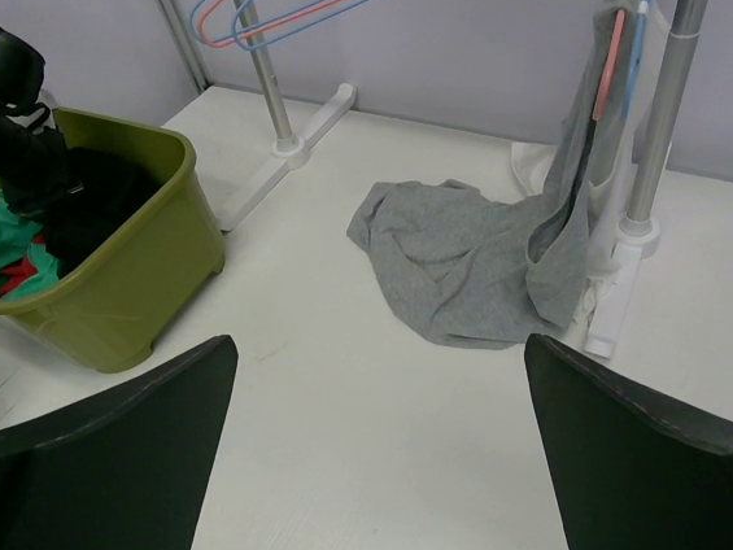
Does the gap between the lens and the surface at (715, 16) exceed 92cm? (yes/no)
No.
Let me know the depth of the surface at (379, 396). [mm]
527mm.
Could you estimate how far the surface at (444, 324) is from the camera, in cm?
56.1cm.
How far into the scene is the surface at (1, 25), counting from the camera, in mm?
757mm.
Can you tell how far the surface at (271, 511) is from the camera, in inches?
18.4in.
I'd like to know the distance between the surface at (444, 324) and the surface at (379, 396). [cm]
10.8cm.
